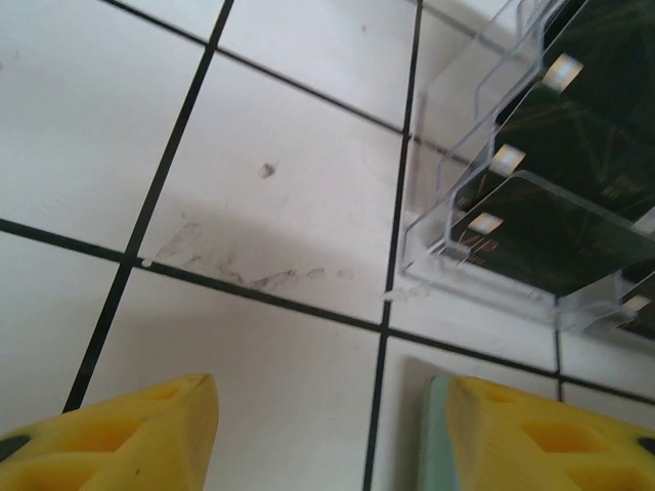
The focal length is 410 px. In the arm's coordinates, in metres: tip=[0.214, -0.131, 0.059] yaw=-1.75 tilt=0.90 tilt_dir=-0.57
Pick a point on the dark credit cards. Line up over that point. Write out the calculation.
Dark credit cards: at (573, 205)
Spot straight below the gripper: (264, 395)
Error right in the picture ≈ 0.103 m
Error up in the picture ≈ 0.069 m
Picture right, in the arm's axes = (cos(yaw), sin(yaw)) = (cos(-1.75), sin(-1.75)) = (-0.178, -0.984)
Picture up, in the arm's axes = (-sin(yaw), cos(yaw)) = (0.984, -0.178)
Move = error right × picture right + error up × picture up = 0.103 × (-0.178, -0.984) + 0.069 × (0.984, -0.178) = (0.050, -0.114) m
Target = tip + move = (0.214, -0.131) + (0.050, -0.114) = (0.264, -0.245) m
Distance to move = √(0.050² + (-0.114)²) = 0.124 m
Already lined up (within 0.02 m)? 0.124 ≥ 0.02, so no
